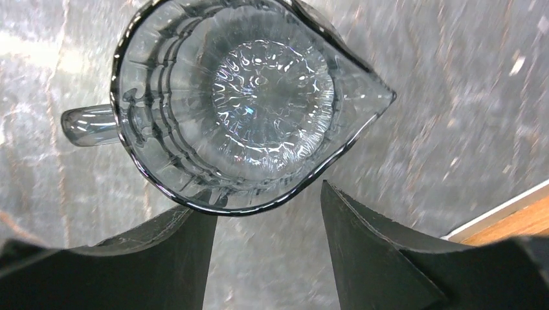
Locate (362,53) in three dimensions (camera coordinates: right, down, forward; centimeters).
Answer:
(5.4, -6.2, 16.8)

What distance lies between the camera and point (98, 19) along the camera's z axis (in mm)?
178

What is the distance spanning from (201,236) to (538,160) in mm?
207

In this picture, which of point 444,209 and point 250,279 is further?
point 250,279

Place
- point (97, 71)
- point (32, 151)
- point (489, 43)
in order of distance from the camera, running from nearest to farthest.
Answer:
point (489, 43), point (97, 71), point (32, 151)

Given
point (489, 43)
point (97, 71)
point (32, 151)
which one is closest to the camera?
point (489, 43)

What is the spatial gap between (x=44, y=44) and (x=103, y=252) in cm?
20.0

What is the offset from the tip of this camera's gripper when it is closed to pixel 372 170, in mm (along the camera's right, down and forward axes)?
(68, -8, 36)

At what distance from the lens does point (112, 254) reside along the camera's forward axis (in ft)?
0.182

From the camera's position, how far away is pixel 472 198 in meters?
0.183

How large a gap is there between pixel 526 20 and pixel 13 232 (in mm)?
388

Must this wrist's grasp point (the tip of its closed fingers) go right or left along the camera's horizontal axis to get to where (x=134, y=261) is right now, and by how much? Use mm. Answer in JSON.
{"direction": "left", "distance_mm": 27}

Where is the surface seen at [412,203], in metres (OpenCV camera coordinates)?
(0.094, 0.032, 0.188)

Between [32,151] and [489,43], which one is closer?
[489,43]

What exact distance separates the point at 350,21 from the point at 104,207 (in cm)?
21.8

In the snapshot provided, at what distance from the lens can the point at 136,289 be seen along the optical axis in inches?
2.36

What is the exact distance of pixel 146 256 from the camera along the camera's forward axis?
6.4 centimetres

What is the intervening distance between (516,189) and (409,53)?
0.371ft

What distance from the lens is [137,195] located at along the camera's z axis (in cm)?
20.7

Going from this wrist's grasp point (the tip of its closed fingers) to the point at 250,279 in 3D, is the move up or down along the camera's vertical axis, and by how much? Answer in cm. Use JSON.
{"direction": "down", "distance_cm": 8.0}

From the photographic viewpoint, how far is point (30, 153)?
0.680 feet

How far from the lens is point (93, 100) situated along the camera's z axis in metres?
0.192

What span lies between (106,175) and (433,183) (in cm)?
23.1

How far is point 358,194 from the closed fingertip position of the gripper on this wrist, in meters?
0.073

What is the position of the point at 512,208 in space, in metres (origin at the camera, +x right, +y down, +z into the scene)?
(0.152, 0.034, 0.175)

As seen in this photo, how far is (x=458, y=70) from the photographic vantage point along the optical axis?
0.165m

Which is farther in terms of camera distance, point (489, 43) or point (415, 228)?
point (415, 228)
